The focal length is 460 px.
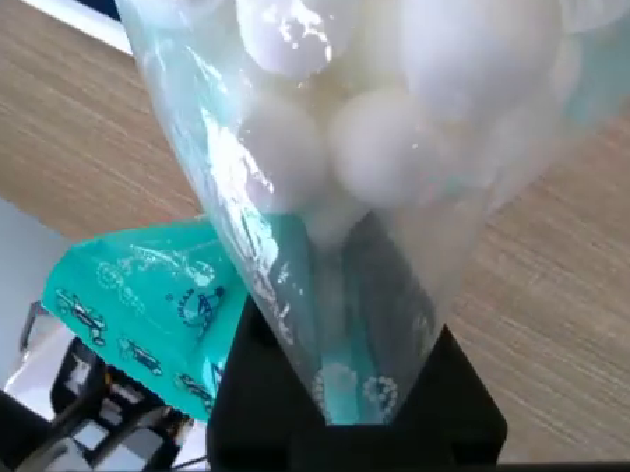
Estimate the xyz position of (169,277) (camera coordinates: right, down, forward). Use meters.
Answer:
(-0.033, 0.010, 0.104)

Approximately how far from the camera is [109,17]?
18.9 cm

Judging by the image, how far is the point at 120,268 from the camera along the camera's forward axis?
102mm

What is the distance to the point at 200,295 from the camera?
104mm

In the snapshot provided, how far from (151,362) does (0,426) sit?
433mm

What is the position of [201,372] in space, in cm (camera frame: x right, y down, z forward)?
(-2.7, 3.3, 10.9)

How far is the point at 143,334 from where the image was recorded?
106 mm

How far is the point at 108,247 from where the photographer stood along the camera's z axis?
0.104m

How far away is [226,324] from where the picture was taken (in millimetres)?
106

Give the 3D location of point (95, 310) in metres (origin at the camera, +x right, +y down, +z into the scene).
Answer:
(-0.052, 0.018, 0.104)

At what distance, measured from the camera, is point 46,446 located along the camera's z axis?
1.442ft

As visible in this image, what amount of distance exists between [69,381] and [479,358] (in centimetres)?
110.0

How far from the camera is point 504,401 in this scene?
10.14 inches

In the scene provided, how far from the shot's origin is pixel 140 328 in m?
0.105
